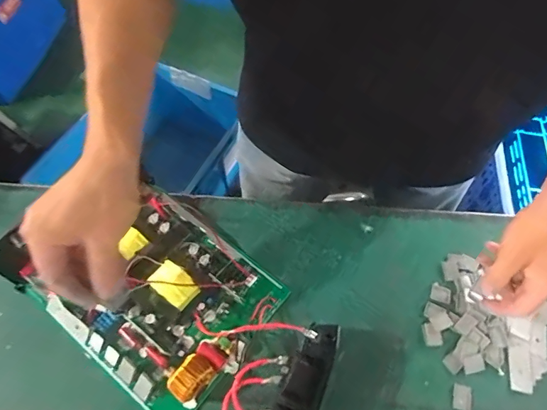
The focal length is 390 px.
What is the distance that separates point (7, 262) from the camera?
478mm

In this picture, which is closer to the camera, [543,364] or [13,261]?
[543,364]

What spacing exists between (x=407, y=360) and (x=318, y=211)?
0.721 ft

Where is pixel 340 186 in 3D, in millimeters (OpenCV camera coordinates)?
(99, -28, 564)

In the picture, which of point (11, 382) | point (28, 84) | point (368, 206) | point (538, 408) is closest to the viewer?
point (538, 408)

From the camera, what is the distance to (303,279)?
0.495m

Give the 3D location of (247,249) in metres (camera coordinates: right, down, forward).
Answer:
(-0.029, 0.055, 0.516)

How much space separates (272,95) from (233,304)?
0.274 m

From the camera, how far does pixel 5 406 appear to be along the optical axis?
1.459ft

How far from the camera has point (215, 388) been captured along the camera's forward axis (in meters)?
0.436

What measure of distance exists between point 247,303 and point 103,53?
0.984ft

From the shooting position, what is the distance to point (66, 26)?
1.864 m

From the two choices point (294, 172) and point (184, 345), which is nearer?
point (184, 345)

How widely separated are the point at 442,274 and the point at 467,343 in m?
0.086

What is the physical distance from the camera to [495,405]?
41.4cm

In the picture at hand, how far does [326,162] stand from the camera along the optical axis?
0.564 metres

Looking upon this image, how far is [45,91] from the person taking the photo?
1.753m

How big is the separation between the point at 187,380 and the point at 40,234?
19.6 cm

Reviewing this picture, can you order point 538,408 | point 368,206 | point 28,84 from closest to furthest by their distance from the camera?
point 538,408, point 368,206, point 28,84

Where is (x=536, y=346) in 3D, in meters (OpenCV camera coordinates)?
(0.308, 0.165, 0.438)

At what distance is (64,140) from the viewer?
118.4 centimetres

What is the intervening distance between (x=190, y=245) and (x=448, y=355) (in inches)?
12.72
